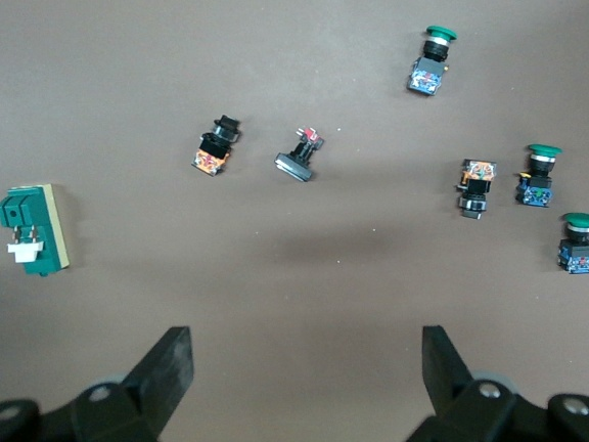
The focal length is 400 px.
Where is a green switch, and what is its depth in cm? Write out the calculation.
Pixel: (28, 209)
Opposite edges: (22, 187), (42, 276)
Size in pixels = sqrt((42 - 22)^2 + (276 - 187)^2) = 91 px
Actual size ≈ 12.5 cm
Distance from the camera = focal length * actual size / size in pixels = 400 * 12.5 / 91 = 54.9 cm
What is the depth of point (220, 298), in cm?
57.6
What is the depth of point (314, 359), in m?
0.593
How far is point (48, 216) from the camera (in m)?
0.537
